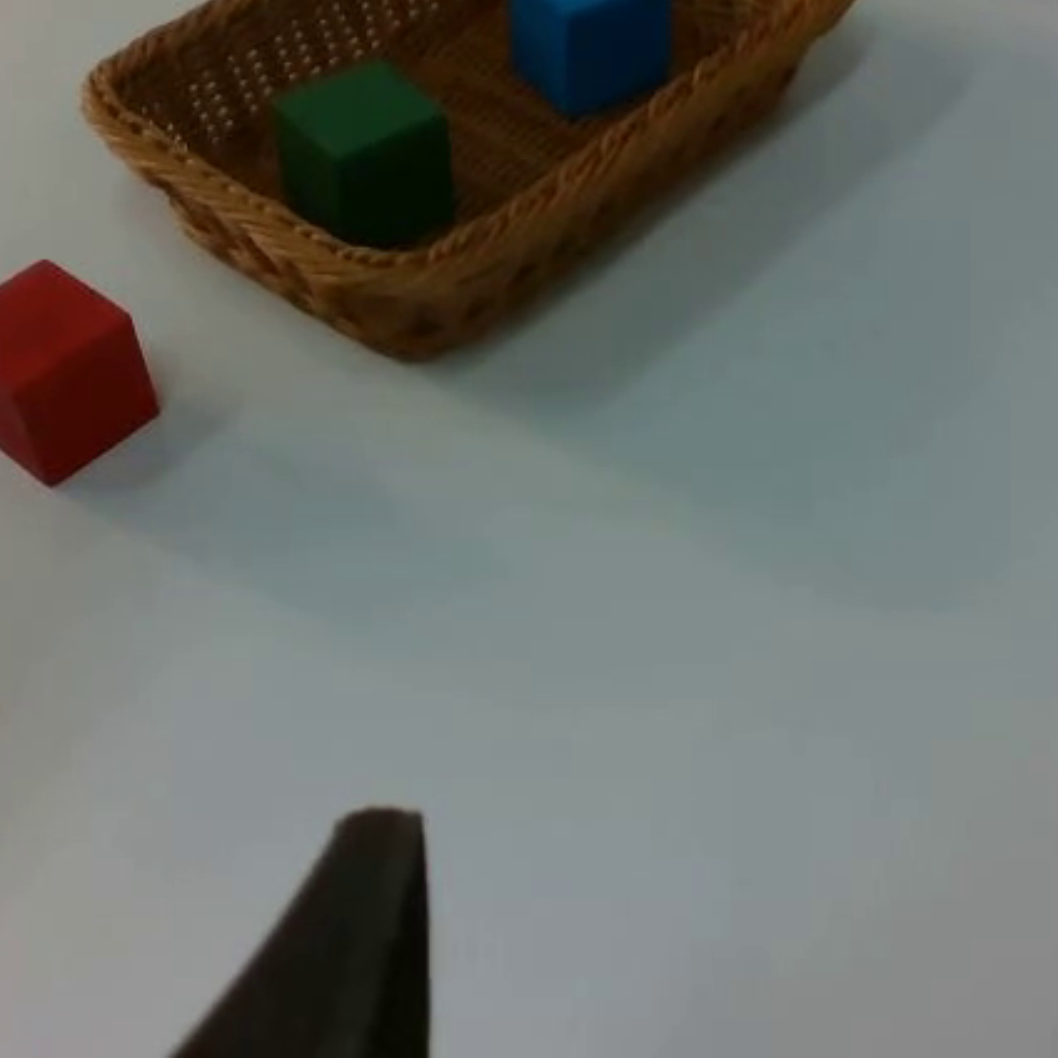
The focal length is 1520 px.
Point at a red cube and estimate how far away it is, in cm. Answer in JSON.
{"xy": [46, 373], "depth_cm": 50.6}
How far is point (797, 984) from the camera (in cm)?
40.1
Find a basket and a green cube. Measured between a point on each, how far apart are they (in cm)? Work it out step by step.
Basket: at (420, 308), depth ≈ 52.9 cm
Green cube: at (363, 153), depth ≈ 55.0 cm
Gap in the image plane ≈ 6.2 cm
Depth gap = 55.0 - 52.9 = 2.1 cm
Straight-line distance = √(gap in the image plane² + depth gap²) = √(6.2² + 2.1²) = 6.5 cm
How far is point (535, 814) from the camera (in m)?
0.438
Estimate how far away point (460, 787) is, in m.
0.445
